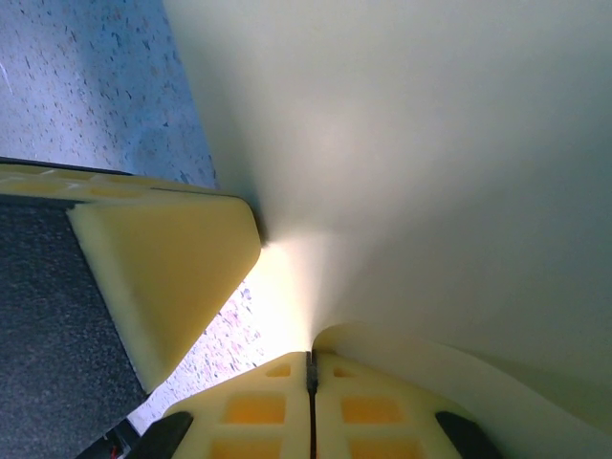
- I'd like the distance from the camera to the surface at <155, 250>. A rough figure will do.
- 6 cm.
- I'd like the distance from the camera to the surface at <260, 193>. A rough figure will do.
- 9 cm.
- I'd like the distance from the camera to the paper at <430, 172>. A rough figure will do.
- 6 cm.
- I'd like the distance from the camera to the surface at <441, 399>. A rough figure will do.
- 7 cm.
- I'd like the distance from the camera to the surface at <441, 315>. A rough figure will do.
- 6 cm.
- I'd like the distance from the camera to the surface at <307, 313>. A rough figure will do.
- 9 cm.
